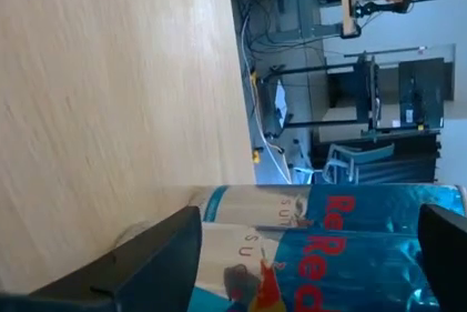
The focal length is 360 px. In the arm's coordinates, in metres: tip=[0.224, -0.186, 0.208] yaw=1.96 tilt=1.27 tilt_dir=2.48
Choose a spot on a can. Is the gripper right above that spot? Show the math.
Can: pixel (310, 295)
Spot straight below the gripper: (92, 220)
Error right in the image ≈ 0.011 m
Error up in the image ≈ -0.024 m
Image right, in the arm's axes = (cos(yaw), sin(yaw)) = (cos(1.96), sin(1.96)) = (-0.379, 0.925)
Image up, in the arm's axes = (-sin(yaw), cos(yaw)) = (-0.925, -0.379)
Move = error right * image right + error up * image up = 0.011 * (-0.379, 0.925) + (-0.024) * (-0.925, -0.379) = (0.018, 0.019) m
Target = tip + move = (0.224, -0.186) + (0.018, 0.019) = (0.242, -0.167) m
Distance to move = sqrt(0.018^2 + 0.019^2) = 0.026 m
Lined up (within 0.02 m)? 0.026 >= 0.02, so no
